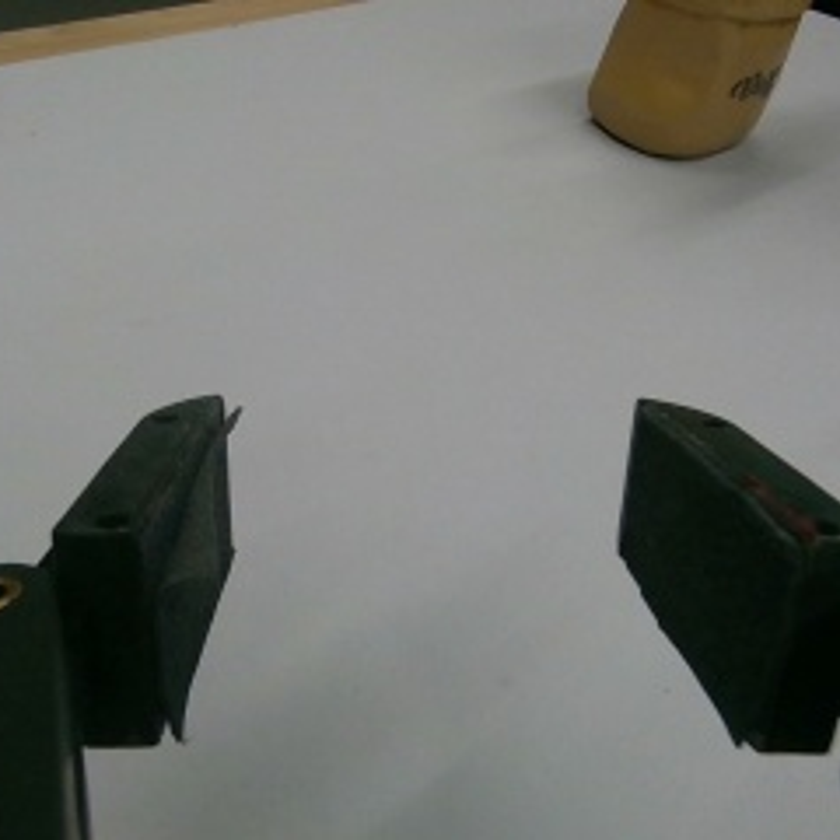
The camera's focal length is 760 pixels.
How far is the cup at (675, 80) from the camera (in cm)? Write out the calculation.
Real span ≈ 8.0 cm
Edge pixels: (593, 80), (778, 80)
Span in the image = 778 − 593 = 185 px
Distance from the camera = focal length × real span ÷ span in the image = 760 × 8.0 ÷ 185 = 32.9 cm
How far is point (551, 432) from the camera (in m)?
0.218
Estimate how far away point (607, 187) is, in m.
0.327
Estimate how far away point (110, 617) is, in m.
0.072
